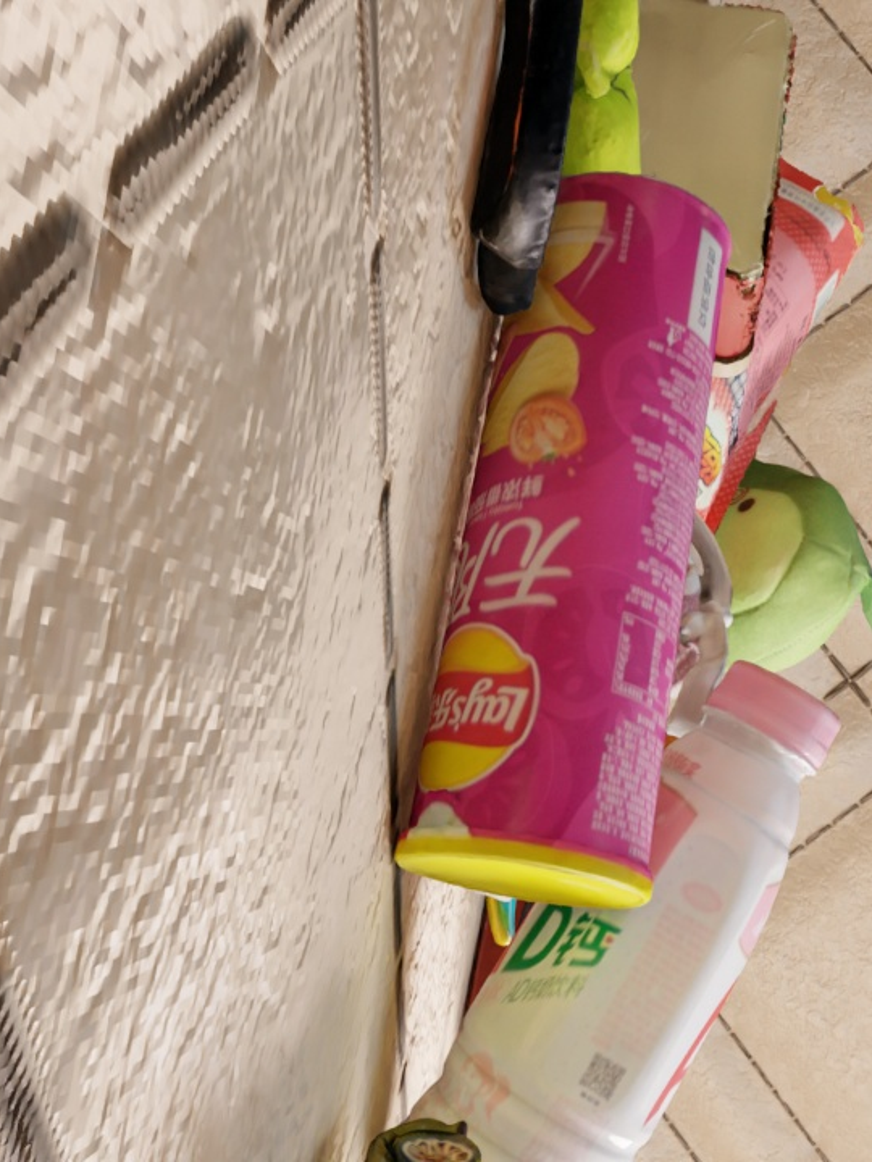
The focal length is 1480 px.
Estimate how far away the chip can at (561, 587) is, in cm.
44.0
